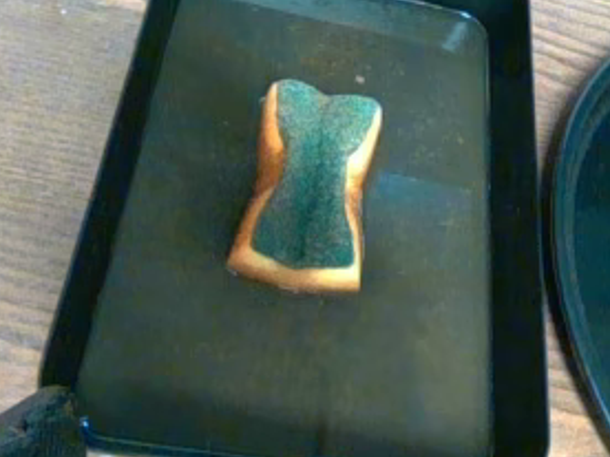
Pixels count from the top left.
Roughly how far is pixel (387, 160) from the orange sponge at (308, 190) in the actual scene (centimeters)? Approx. 6.8 cm.
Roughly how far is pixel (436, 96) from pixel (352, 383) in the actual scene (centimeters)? Approx. 15.9 cm.
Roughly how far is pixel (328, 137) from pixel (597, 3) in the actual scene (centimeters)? Approx. 23.5 cm.
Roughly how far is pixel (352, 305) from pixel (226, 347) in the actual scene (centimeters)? Approx. 5.8 cm.
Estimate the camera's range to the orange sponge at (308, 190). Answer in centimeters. Approx. 30.1 cm.
